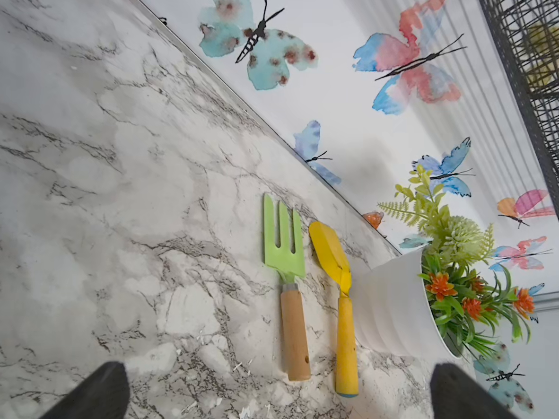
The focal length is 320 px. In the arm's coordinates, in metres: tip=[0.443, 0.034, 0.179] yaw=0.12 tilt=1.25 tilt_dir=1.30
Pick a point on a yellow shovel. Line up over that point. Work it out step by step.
Yellow shovel: at (330, 254)
Going straight down, the gripper lands at: (65, 401)
Error right in the image: about 0.257 m
Error up in the image: about 0.164 m
Image right, in the arm's axes = (cos(yaw), sin(yaw)) = (cos(0.12), sin(0.12)) = (0.993, 0.120)
Image up, in the arm's axes = (-sin(yaw), cos(yaw)) = (-0.120, 0.993)
Move = error right * image right + error up * image up = 0.257 * (0.993, 0.120) + 0.164 * (-0.120, 0.993) = (0.236, 0.194) m
Target = tip + move = (0.443, 0.034) + (0.236, 0.194) = (0.679, 0.228) m
Length of the move = sqrt(0.236^2 + 0.194^2) = 0.306 m
Lined up before moving (within 0.02 m)? 0.306 >= 0.02, so no
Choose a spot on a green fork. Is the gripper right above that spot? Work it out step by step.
Green fork: at (286, 259)
Going straight down, the gripper lands at: (65, 401)
Error right in the image: about 0.189 m
Error up in the image: about 0.140 m
Image right, in the arm's axes = (cos(yaw), sin(yaw)) = (cos(0.12), sin(0.12)) = (0.993, 0.120)
Image up, in the arm's axes = (-sin(yaw), cos(yaw)) = (-0.120, 0.993)
Move = error right * image right + error up * image up = 0.189 * (0.993, 0.120) + 0.140 * (-0.120, 0.993) = (0.171, 0.162) m
Target = tip + move = (0.443, 0.034) + (0.171, 0.162) = (0.614, 0.196) m
Length of the move = sqrt(0.171^2 + 0.162^2) = 0.236 m
Lined up (within 0.02 m)? 0.236 >= 0.02, so no
